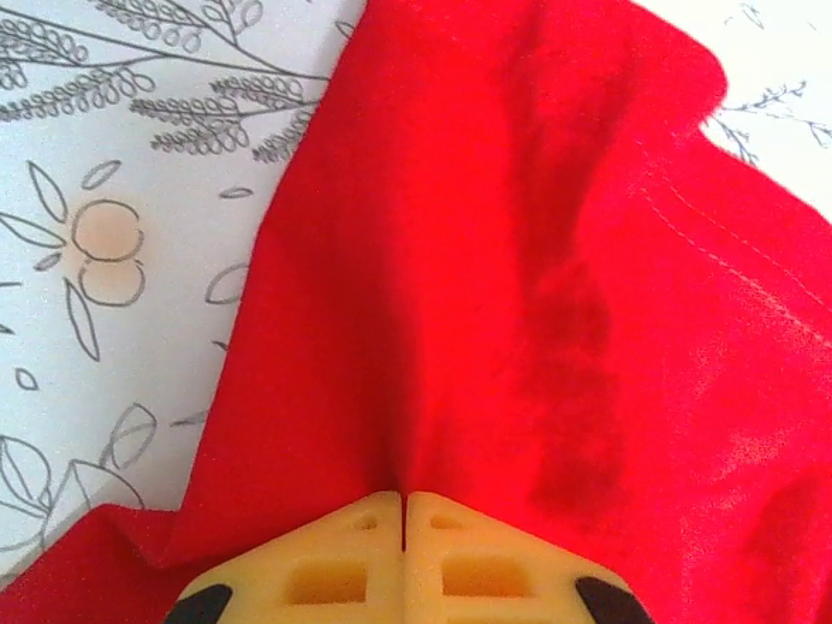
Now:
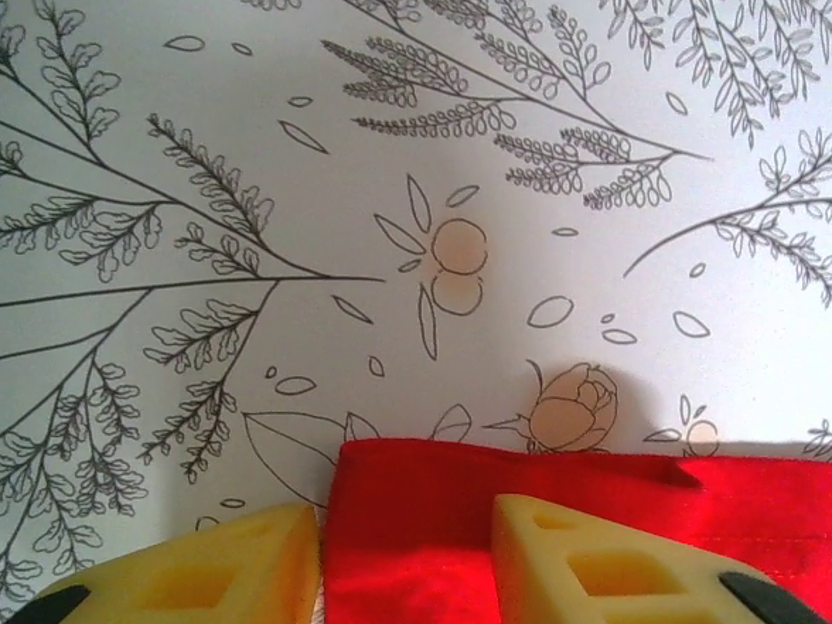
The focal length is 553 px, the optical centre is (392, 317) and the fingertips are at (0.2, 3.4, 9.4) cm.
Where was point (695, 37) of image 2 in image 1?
out of view
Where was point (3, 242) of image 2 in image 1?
out of view
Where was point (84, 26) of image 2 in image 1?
out of view
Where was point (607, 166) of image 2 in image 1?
[276, 113]
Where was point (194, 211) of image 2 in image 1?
out of view
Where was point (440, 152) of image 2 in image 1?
[65, 131]
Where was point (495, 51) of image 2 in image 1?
[116, 10]
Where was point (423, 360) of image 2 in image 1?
[83, 362]
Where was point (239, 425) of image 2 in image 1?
out of view
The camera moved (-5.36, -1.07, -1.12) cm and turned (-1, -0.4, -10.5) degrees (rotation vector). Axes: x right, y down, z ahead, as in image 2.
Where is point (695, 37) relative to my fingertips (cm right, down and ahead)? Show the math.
In image 1: out of view, so can't triangulate
Depth ≈ 11.0 cm
Right of the camera = (x - centre x) × depth / focal length = (695 - 392) × 11.0 / 553 = 6.0 cm
Down from the camera = (y - centre y) × depth / focal length = (37 - 317) × 11.0 / 553 = -5.6 cm
Offset = (right, down, depth) - fingertips = (6.0, -5.6, 11.0) - (0.2, 3.4, 9.4) = (5.8, -9.0, 1.6) cm
Between the fingers? no
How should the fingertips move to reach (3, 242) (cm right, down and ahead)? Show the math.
In image 1: out of view, so can't triangulate
Depth ≈ 8.3 cm
Right of the camera = (x - centre x) × depth / focal length = (3 - 392) × 8.3 / 553 = -5.8 cm
Down from the camera = (y - centre y) × depth / focal length = (242 - 317) × 8.3 / 553 = -1.1 cm
Offset = (right, down, depth) - fingertips = (-5.8, -1.1, 8.3) - (0.2, 3.4, 9.4) = (-6.0, -4.5, -1.1) cm
Between the fingers? no
